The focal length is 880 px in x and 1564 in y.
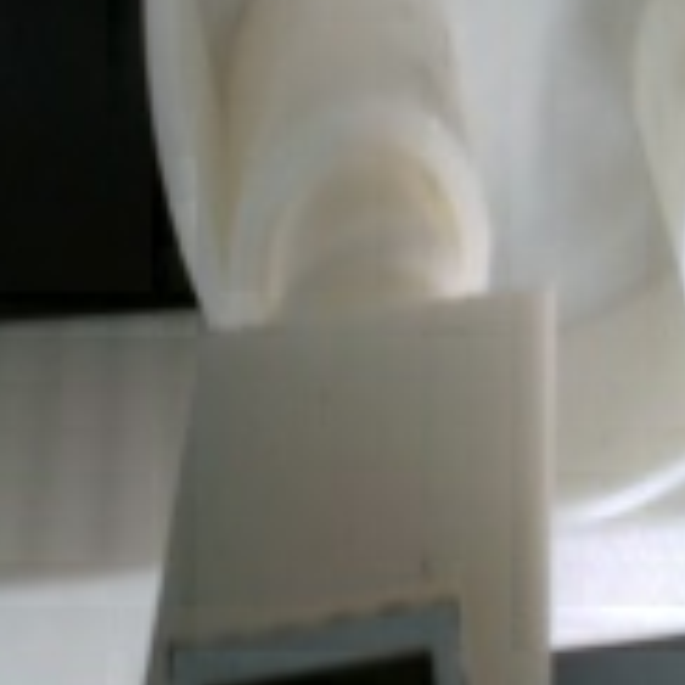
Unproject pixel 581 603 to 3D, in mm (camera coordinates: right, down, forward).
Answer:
(40, 25, 150)

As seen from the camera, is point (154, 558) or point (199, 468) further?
point (154, 558)

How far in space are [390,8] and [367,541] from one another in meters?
0.045

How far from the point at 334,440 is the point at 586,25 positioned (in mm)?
60

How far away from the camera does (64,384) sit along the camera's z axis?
5.77 inches

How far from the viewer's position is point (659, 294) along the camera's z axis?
0.473 ft

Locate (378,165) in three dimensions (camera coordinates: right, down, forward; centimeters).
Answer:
(0.4, -1.2, 10.9)

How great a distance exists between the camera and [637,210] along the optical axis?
141 millimetres

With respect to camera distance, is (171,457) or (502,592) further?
(171,457)

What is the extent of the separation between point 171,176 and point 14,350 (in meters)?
0.058

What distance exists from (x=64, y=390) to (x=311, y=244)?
58 millimetres

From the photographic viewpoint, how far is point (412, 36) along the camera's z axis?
11.2 centimetres

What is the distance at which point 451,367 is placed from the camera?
0.091 meters

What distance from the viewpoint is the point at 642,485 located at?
0.135 metres

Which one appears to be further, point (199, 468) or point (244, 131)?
point (244, 131)

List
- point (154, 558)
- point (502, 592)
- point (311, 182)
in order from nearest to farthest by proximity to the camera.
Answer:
point (502, 592) → point (311, 182) → point (154, 558)

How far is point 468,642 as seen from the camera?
0.270 feet

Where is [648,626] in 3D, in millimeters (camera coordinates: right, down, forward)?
(54, 28, 156)

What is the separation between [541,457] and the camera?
0.088 m

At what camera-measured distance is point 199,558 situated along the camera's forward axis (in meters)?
0.087

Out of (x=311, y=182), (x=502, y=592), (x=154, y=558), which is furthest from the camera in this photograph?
(x=154, y=558)

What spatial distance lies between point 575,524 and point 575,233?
0.026m
